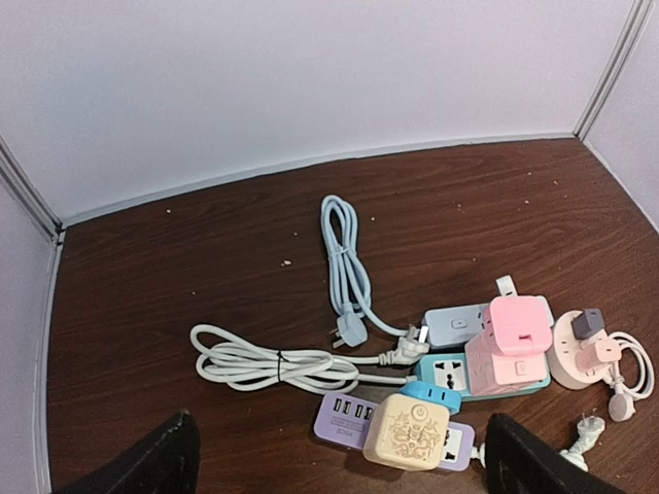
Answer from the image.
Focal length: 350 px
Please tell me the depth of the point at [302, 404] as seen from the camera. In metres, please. 0.345 metres
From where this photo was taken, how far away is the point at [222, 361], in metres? 0.345 metres
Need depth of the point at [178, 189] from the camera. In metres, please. 0.516 metres
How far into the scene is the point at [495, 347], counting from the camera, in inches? 11.0 inches
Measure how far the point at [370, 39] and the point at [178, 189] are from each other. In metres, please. 0.375 metres
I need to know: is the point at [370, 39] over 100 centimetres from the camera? no
